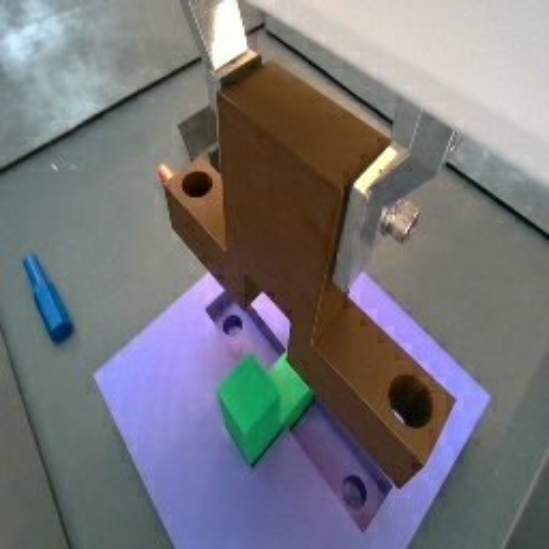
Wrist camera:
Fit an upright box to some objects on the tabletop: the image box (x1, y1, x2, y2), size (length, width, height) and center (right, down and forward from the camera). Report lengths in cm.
blue plastic peg: [24, 253, 73, 343]; [9.8, 2.4, 2.0]; [-25.3, 1.9, 36.7] cm

